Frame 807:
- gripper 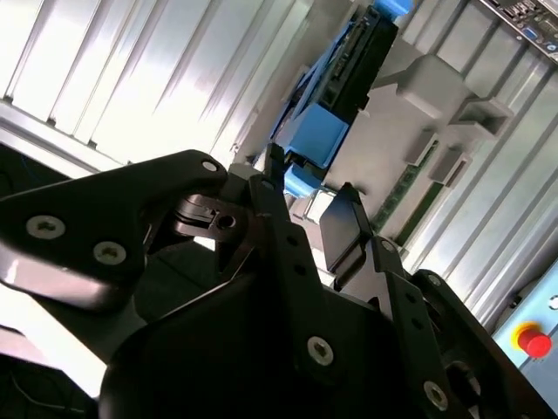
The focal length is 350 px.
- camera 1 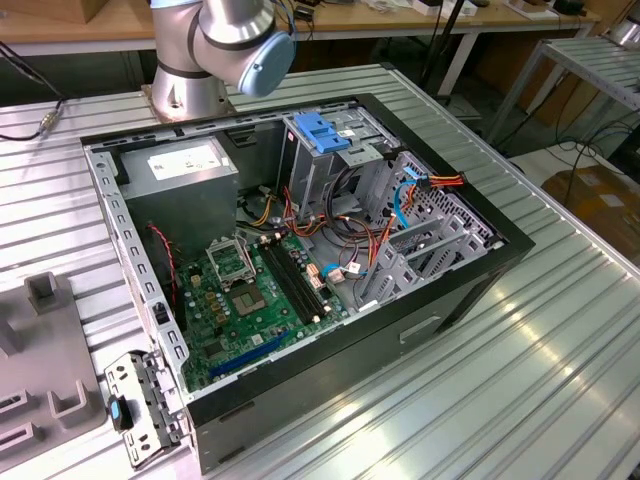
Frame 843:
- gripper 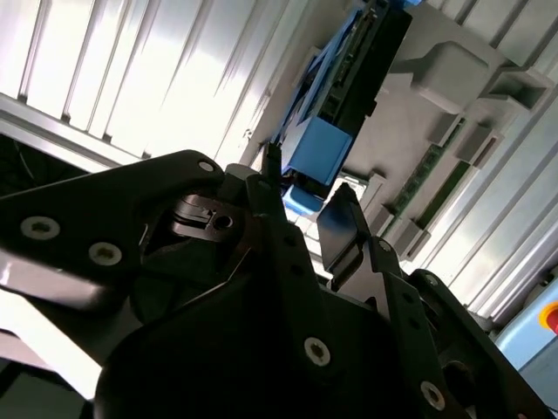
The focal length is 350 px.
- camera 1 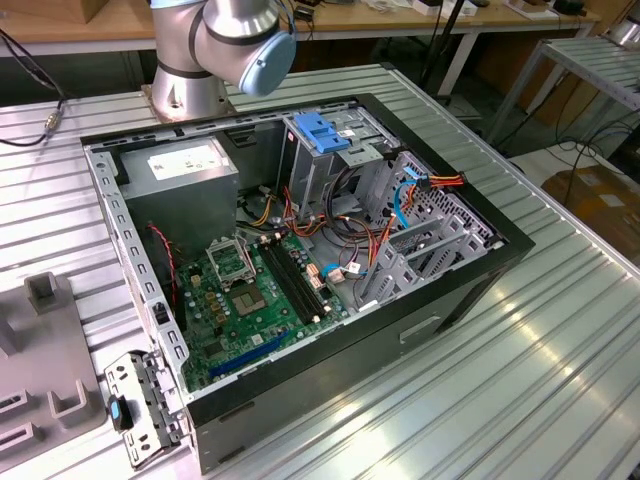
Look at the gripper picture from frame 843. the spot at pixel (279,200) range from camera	0.112 metres
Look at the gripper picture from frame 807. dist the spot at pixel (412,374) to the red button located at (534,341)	0.406 metres
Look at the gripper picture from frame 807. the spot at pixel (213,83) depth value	0.324 metres
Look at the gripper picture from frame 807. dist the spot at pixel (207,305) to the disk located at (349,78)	0.148 metres
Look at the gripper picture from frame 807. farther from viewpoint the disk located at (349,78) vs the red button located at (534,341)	the red button
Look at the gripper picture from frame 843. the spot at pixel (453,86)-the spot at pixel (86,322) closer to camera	the spot at pixel (86,322)
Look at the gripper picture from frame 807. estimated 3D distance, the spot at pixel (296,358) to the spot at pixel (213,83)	0.307 metres
